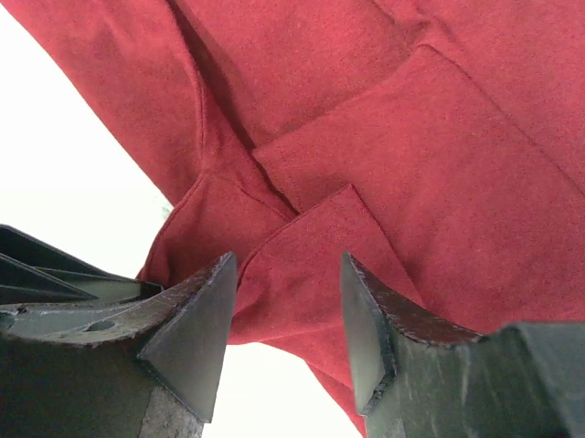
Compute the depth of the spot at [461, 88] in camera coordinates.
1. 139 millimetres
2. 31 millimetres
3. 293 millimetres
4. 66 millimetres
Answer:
1
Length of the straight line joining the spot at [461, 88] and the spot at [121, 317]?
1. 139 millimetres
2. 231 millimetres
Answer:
1
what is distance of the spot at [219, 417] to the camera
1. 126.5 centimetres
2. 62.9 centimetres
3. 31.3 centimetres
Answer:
3
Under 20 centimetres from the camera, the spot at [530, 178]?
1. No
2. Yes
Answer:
2
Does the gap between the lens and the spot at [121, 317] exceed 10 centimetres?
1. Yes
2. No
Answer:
2
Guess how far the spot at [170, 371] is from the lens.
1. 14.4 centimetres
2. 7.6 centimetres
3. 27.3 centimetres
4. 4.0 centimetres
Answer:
2
